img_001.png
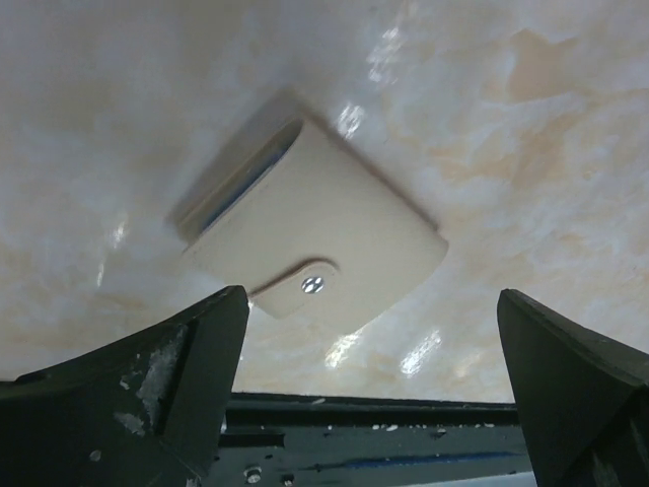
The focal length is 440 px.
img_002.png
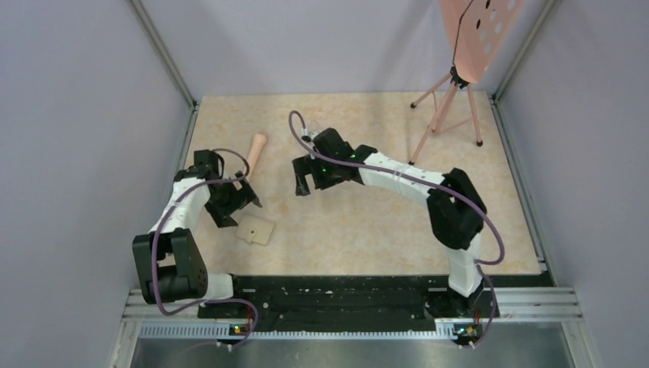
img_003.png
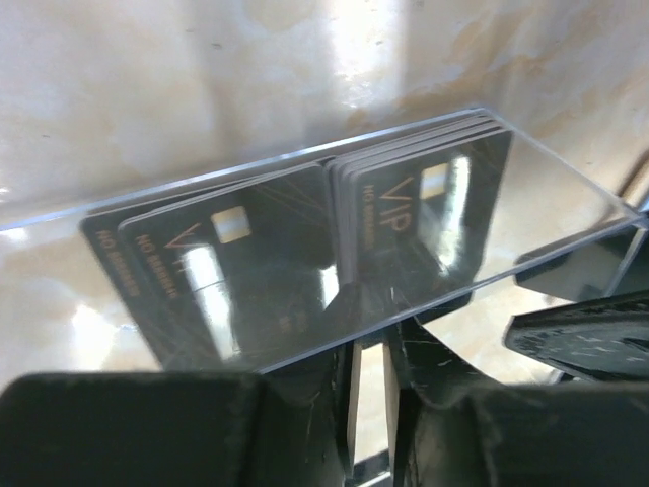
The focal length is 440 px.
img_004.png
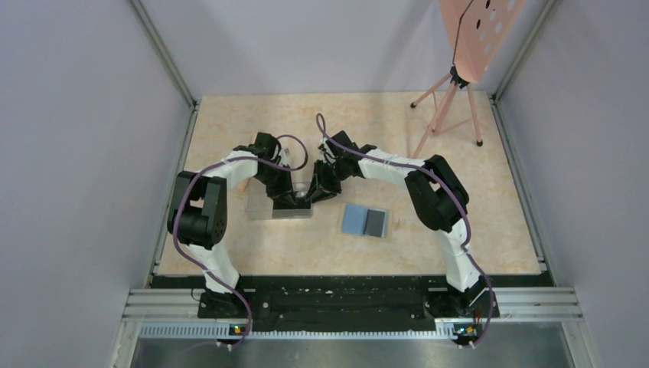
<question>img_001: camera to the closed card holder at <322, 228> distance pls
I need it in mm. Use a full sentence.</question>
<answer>In camera coordinates, the closed card holder at <322, 228> has a depth of 186 millimeters.</answer>
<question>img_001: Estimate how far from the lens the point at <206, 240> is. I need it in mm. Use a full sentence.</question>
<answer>The point at <206, 240> has a depth from the camera of 179 millimeters.</answer>
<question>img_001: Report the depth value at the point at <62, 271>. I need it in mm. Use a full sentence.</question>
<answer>The distance between the lens and the point at <62, 271> is 193 millimeters.</answer>
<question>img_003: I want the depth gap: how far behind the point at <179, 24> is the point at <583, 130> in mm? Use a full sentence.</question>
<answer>The front-to-back separation from the point at <179, 24> back to the point at <583, 130> is 67 millimeters.</answer>
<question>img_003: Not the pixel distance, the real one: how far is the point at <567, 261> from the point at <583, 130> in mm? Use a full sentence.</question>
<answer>The straight-line distance between the point at <567, 261> and the point at <583, 130> is 60 millimeters.</answer>
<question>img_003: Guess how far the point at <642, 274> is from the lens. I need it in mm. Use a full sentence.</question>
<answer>The point at <642, 274> lies at roughly 128 millimeters from the camera.</answer>
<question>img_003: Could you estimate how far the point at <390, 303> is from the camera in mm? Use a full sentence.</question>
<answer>The depth of the point at <390, 303> is 129 millimeters.</answer>
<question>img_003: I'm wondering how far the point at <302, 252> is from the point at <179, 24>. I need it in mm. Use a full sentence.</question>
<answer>The direct distance between the point at <179, 24> and the point at <302, 252> works out to 67 millimeters.</answer>
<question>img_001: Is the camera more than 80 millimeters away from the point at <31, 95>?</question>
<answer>Yep.</answer>
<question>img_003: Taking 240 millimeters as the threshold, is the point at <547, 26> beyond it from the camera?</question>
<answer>Nope.</answer>
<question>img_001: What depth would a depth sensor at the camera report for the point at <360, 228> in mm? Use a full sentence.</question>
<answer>As far as I can tell, the point at <360, 228> is 193 millimeters from the camera.</answer>
